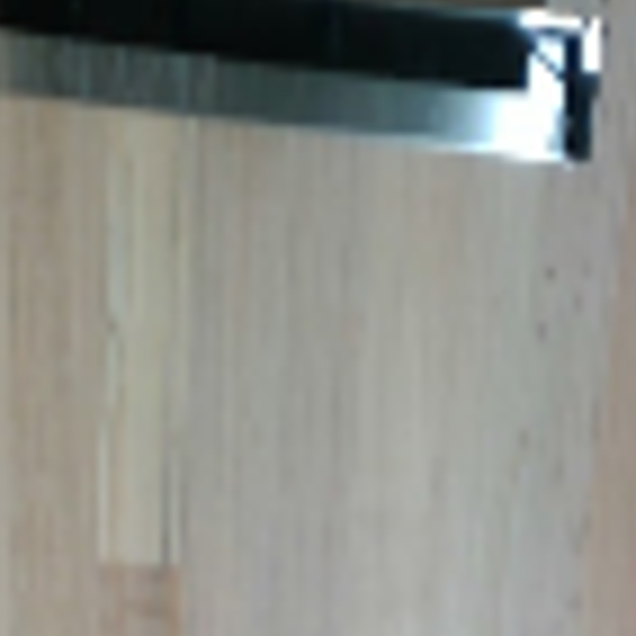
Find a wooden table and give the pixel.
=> <309, 524>
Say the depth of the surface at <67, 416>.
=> approximately 17.3 inches
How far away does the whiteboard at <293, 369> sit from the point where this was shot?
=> no whiteboard in view
